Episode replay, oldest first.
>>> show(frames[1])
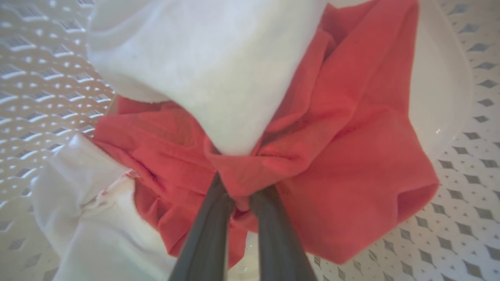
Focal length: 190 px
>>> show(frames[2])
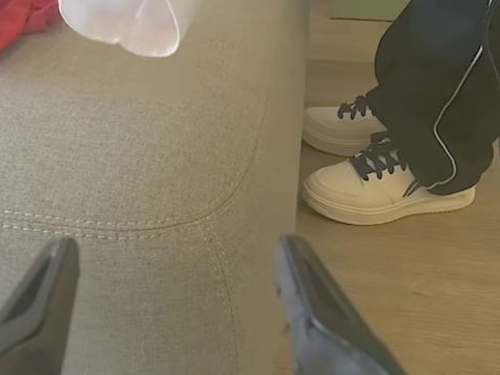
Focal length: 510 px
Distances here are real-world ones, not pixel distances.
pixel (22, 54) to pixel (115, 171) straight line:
15.6 centimetres
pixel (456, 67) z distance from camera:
67.9 centimetres
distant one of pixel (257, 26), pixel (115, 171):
pixel (257, 26)
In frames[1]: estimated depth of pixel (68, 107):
9.7 centimetres
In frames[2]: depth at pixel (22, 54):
39.1 centimetres
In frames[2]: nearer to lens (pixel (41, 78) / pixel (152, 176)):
pixel (152, 176)
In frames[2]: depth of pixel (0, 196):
30.1 centimetres
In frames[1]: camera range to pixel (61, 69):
8.3 centimetres
